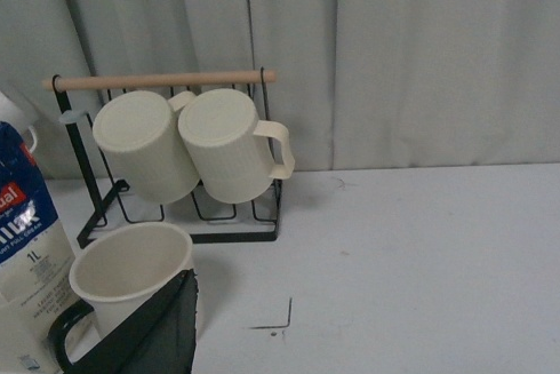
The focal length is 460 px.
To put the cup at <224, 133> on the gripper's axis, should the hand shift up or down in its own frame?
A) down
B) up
A)
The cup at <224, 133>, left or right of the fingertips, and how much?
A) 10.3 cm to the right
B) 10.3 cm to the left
B)
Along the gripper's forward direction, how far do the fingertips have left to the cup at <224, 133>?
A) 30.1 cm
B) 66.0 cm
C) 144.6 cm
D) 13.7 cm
A)
